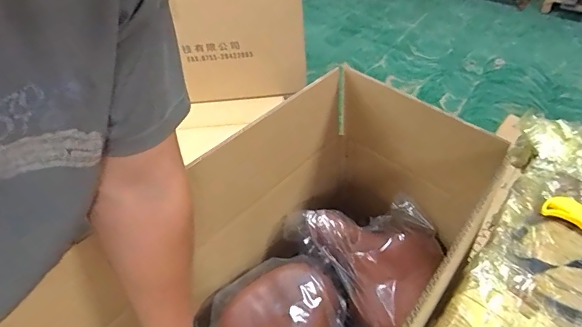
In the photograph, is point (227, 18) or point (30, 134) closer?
point (30, 134)

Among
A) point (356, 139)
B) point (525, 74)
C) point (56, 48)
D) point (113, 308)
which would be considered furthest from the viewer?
point (525, 74)

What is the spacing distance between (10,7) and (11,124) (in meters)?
0.09

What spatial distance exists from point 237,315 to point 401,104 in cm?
40.1

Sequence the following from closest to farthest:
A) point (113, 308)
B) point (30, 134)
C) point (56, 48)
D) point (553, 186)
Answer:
point (56, 48) → point (30, 134) → point (113, 308) → point (553, 186)

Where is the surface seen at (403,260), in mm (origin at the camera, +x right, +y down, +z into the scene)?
(185, 158, 662)

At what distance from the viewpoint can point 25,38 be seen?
0.24 m

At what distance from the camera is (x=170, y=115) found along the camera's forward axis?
382mm

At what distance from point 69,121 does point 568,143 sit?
2.249ft

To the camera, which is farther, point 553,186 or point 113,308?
point 553,186

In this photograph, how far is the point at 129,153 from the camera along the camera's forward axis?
0.37 m

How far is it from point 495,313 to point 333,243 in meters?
0.26

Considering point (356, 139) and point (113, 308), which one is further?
point (356, 139)

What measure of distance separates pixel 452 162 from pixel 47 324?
0.54 m

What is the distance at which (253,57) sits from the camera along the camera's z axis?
4.299ft

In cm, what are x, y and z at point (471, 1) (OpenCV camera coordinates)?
(116.6, -104.8, 246.3)

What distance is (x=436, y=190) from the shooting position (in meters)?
0.66

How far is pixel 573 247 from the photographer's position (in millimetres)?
543

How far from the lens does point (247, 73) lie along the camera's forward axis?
132.3 centimetres

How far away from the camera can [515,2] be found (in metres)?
2.35

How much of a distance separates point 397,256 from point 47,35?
565 mm

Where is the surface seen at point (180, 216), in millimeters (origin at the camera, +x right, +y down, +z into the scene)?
(-106, 51, 426)

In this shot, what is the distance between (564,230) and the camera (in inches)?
21.94
